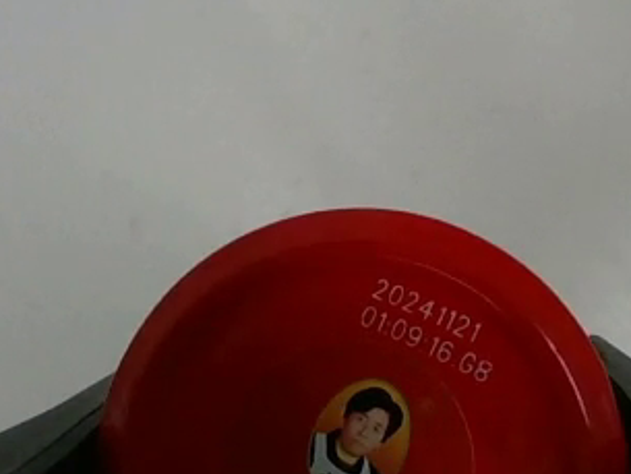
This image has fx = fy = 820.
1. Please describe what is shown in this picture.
A round red lid bearing a printed code and a small portrait of a person is seen against a plain, pale grey surface, with dark gripper parts visible at the lower edges.
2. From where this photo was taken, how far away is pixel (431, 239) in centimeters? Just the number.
10.1
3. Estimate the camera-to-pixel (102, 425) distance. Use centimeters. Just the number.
10.6
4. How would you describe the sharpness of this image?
Slightly soft and grainy
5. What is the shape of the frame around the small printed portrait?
Oval
